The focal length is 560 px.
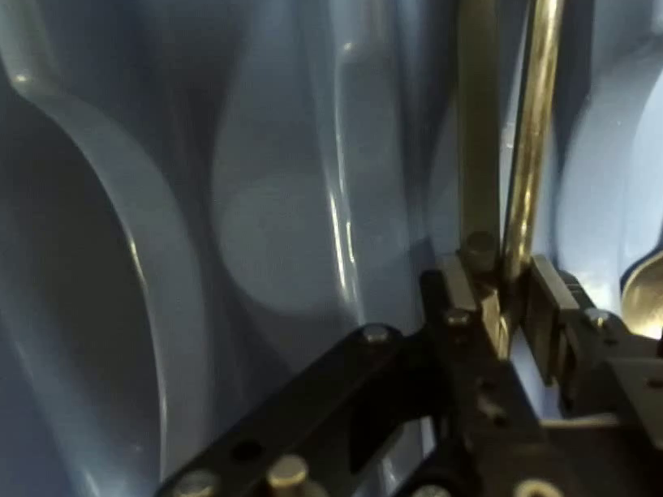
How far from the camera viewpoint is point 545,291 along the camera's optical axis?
5.46 inches

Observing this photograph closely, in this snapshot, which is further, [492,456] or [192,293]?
[192,293]

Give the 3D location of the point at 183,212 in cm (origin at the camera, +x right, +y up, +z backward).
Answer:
(-4.5, 1.1, -17.7)

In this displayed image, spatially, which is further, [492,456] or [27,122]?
[27,122]

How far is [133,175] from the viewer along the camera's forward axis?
16.9 cm

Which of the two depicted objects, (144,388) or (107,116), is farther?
(144,388)

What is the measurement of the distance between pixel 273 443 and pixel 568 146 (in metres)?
0.117

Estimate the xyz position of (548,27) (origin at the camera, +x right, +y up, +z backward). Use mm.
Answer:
(54, 55, -132)

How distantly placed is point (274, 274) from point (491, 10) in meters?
0.105

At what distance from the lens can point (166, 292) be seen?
7.15 inches

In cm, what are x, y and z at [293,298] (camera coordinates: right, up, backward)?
(-1.2, -1.7, -19.2)

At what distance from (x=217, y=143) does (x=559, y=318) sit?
10.9 centimetres

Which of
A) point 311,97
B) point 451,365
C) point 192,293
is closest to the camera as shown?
point 451,365

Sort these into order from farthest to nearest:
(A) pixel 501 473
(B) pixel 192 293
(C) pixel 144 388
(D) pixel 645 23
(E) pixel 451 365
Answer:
(C) pixel 144 388, (B) pixel 192 293, (D) pixel 645 23, (E) pixel 451 365, (A) pixel 501 473

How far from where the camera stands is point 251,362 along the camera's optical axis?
0.203 meters

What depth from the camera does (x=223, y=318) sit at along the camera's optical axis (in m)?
0.194

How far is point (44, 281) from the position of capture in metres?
0.197

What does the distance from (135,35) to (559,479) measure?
0.487 ft

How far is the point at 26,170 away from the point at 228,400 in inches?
3.94

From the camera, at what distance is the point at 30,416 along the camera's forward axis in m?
0.210

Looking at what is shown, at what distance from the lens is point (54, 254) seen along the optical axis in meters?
0.193

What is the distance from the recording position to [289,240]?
182mm

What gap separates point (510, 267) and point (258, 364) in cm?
9.7
